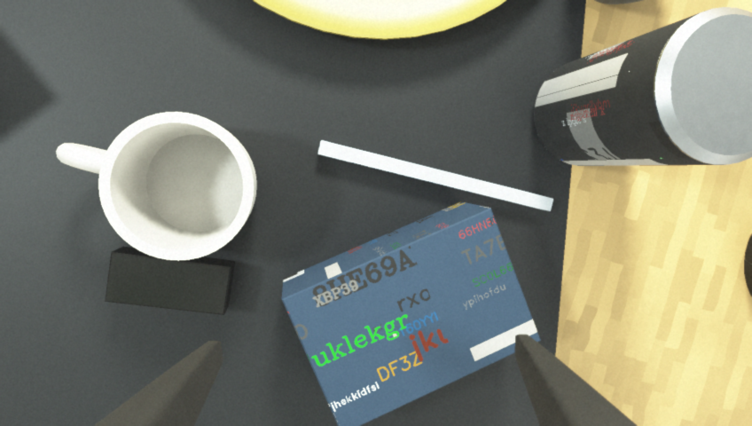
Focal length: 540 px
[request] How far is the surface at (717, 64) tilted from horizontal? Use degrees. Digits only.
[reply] 0
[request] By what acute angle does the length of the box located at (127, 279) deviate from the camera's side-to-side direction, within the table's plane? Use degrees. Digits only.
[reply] 9
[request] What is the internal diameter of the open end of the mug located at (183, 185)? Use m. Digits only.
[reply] 0.06
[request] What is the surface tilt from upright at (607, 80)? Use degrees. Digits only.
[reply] 0
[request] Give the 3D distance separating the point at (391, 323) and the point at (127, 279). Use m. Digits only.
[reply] 0.14
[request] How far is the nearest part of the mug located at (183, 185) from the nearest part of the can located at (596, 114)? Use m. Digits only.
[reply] 0.17
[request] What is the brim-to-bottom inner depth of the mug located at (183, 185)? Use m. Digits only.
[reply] 0.05
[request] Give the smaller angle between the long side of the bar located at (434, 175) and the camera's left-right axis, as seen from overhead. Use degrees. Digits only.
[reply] 14
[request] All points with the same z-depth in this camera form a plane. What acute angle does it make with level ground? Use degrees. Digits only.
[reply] 10
